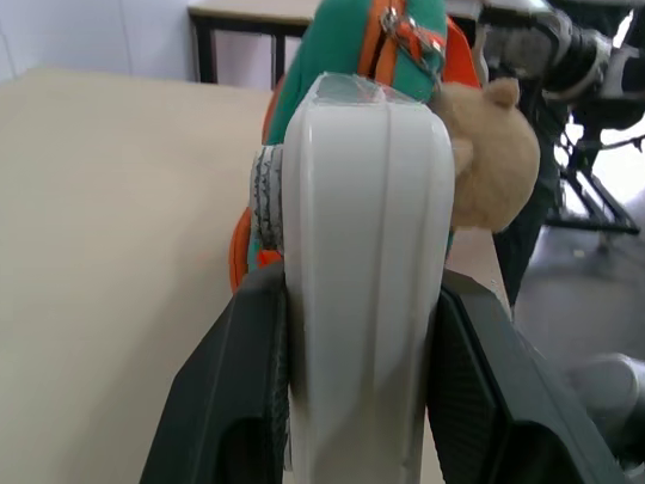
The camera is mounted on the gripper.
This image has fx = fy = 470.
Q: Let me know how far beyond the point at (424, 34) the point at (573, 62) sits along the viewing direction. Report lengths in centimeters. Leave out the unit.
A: 15.7
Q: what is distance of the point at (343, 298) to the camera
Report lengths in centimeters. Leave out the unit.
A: 7.3
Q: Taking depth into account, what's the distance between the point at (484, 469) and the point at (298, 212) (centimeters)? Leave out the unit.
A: 4.4
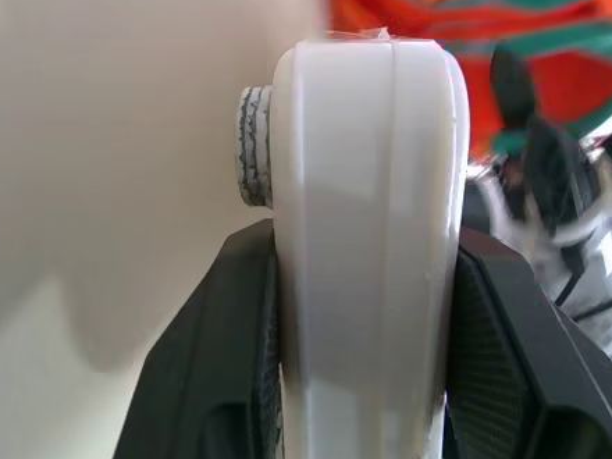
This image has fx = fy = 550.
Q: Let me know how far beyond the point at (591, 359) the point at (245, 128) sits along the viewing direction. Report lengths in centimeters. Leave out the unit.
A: 2.2
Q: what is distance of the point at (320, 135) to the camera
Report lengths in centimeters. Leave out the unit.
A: 7.3
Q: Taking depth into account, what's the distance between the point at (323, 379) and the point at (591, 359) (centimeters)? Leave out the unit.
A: 3.7
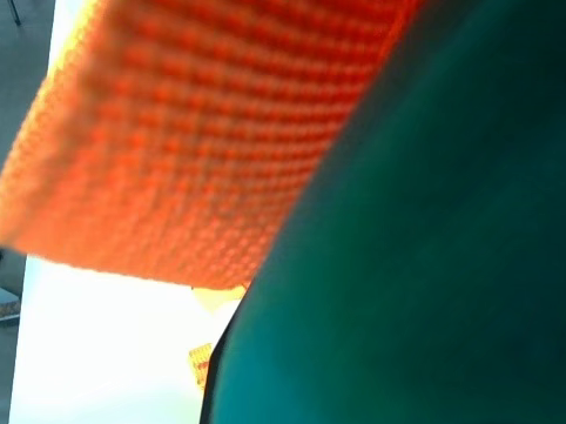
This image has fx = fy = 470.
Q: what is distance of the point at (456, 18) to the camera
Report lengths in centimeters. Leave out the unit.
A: 6.6
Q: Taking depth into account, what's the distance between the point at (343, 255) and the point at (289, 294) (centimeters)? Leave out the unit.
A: 1.2
